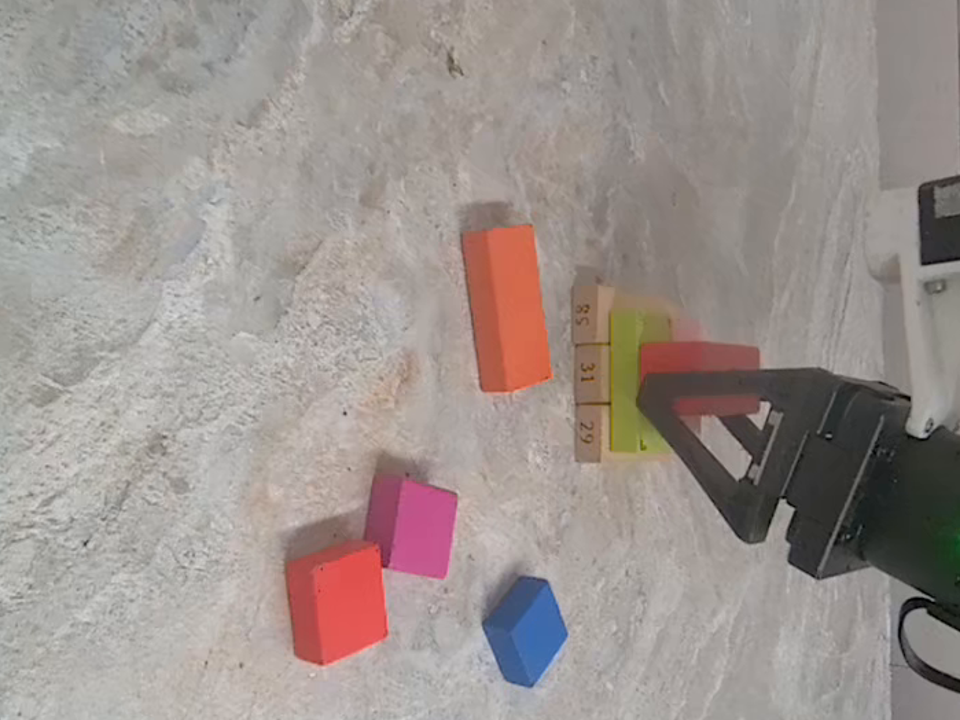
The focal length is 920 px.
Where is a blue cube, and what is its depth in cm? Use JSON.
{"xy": [529, 635], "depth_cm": 37.4}
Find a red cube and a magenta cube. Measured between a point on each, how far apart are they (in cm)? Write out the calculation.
Red cube: at (337, 583), depth ≈ 29.7 cm
Magenta cube: at (409, 509), depth ≈ 32.1 cm
Difference across the image ≈ 2.9 cm
Depth difference = 32.1 - 29.7 = 2.4 cm
Straight-line distance = sqrt(difference across the image^2 + depth difference^2) = sqrt(2.9^2 + 2.4^2) = 3.8 cm
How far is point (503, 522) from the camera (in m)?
0.384
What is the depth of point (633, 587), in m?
0.461
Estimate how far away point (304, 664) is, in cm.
30.6
